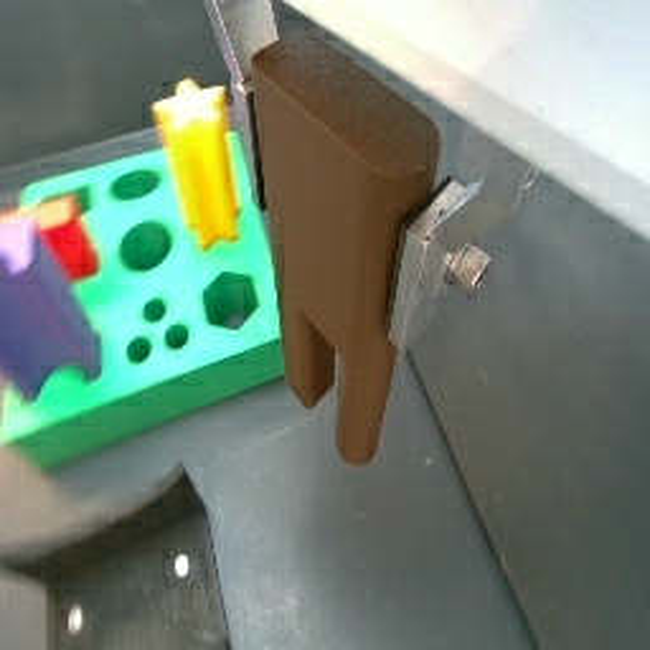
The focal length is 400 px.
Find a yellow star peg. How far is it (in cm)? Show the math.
Location: (194, 125)
Edge pixels: (172, 167), (230, 161)
Apparent size = √((230 - 172)² + (167 - 161)²) = 58 px
Real size ≈ 4.8 cm
Depth = focal length · real size / apparent size = 400 · 4.8 / 58 = 33.1 cm
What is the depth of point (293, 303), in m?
0.173
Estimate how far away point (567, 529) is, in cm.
27.5
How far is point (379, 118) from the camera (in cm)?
10.6
